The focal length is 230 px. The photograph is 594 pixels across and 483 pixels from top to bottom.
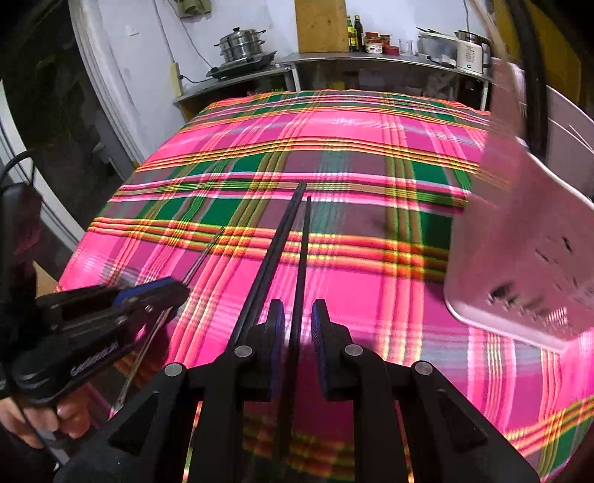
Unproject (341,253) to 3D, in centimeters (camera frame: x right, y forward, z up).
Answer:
(3.3, 16.0, -0.3)

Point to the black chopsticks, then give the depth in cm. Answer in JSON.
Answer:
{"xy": [282, 242], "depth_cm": 17.6}

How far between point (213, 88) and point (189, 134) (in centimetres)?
89.4

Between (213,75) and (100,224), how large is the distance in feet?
3.731

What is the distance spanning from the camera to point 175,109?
1053 mm

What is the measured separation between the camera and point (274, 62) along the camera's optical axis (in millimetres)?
863

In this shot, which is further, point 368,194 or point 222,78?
point 222,78

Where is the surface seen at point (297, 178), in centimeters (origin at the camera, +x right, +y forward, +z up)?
(0.3, 22.0, 7.0)

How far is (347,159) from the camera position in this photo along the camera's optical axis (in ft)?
0.733

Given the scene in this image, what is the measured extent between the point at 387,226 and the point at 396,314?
0.072 m

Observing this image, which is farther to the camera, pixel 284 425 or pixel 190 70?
pixel 190 70

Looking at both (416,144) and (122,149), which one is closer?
(416,144)

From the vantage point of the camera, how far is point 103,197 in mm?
1879

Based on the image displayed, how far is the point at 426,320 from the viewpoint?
12.0 centimetres

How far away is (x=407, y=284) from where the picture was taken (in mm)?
137

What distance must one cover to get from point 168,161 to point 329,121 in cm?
27.4

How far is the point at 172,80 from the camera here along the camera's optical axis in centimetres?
92.3

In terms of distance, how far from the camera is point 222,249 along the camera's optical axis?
18.6 cm

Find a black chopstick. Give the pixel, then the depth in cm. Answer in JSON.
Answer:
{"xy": [303, 238], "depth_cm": 17.5}
